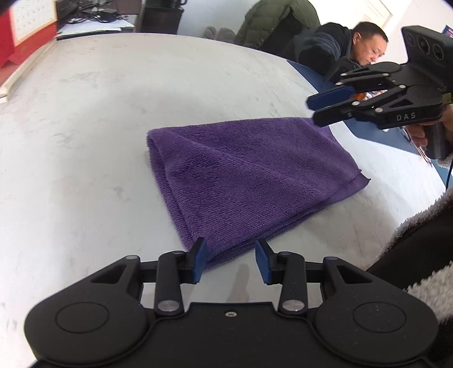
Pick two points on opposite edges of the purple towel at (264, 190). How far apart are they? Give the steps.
Actual size: about 14.0 cm
Edges: (228, 121), (286, 230)
Apparent size = sqrt((286 - 228)^2 + (230 - 121)^2) = 123 px
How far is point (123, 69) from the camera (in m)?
0.285
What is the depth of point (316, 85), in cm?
55.3
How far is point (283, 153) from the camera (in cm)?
25.3
